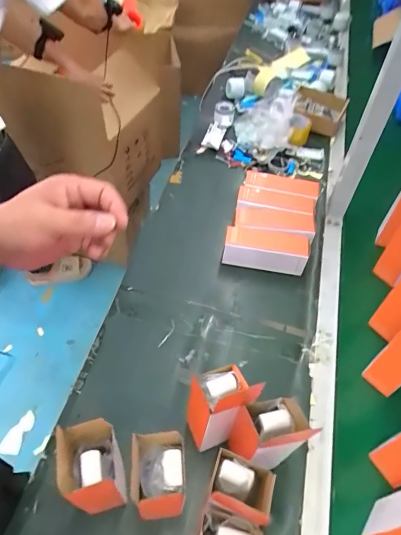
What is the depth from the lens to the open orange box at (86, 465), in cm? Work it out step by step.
Edge pixels: (93, 419), (93, 514)
Physical span parallel to the image plane ≈ 12.7 cm
Span in the image = 514 − 419 = 95 px
Focal length ≈ 400 px
Distance = focal length × physical span ÷ span in the image = 400 × 12.7 ÷ 95 = 53.5 cm
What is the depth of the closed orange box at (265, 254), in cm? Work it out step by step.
Edge pixels: (224, 244), (308, 256)
Physical span parallel to the image plane ≈ 19.0 cm
Span in the image = √((308 − 224)² + (256 − 244)²) = 85 px
Distance = focal length × physical span ÷ span in the image = 400 × 19.0 ÷ 85 = 89.4 cm
